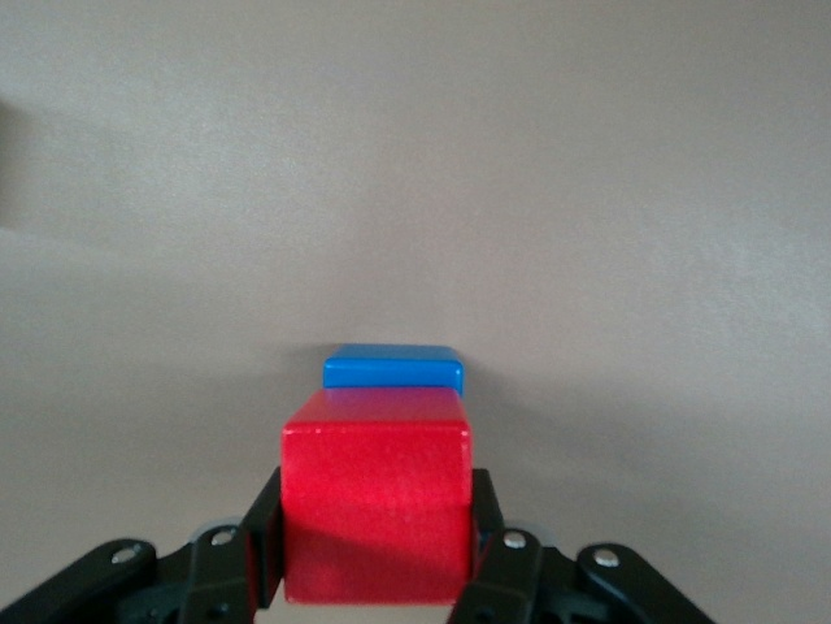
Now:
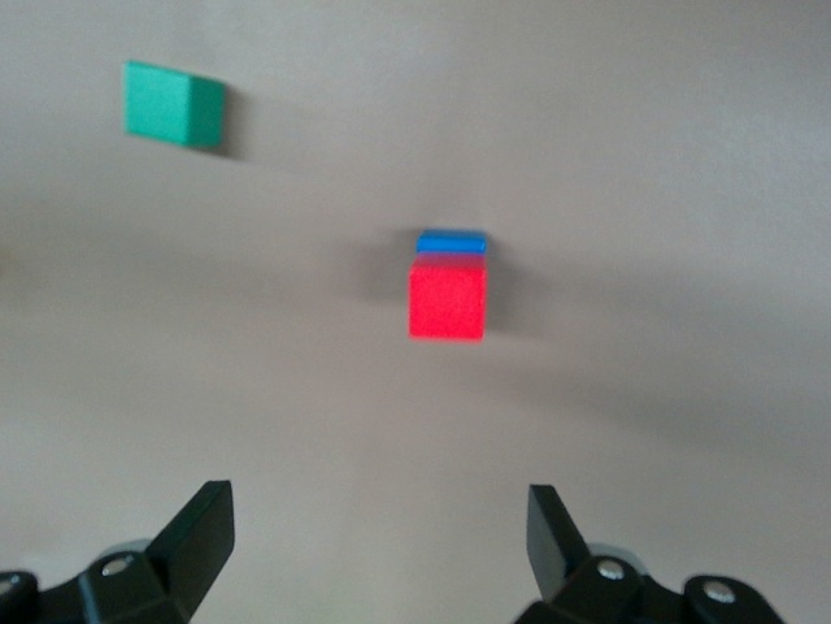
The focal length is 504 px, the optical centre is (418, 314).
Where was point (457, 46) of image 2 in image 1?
[402, 37]
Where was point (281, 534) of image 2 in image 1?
out of view
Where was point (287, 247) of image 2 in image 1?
[78, 381]
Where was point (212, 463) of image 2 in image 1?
out of view
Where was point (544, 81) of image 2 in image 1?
[548, 98]
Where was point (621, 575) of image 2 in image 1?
on the gripper
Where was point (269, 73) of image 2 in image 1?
[63, 66]
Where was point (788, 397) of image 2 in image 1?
out of view
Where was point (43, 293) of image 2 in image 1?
out of view
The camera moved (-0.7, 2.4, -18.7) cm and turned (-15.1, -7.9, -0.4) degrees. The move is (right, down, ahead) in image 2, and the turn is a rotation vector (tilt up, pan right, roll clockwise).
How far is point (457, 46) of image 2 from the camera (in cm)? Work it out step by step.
Same point in image 1: (402, 37)
Lens distortion: small
Corrected for the turn = (402, 37) rotated by (15.1, 7.9, 0.4) degrees = (479, -173)
Shift in y = -173 - 46 = -219 px
Pixels from centre = -173 - 314 = -487 px
Depth = (focal length * move down - pixels from centre * move ahead) / shift = (504 * 2.4 - (-487) * (-18.7)) / (-219) = (1209.6 - 9106.9) / (-219) = -7897.3 / (-219) = 36.1 cm
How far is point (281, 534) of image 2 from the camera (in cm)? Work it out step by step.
Same point in image 1: out of view, so can't triangulate
Depth ≈ 52.5 cm
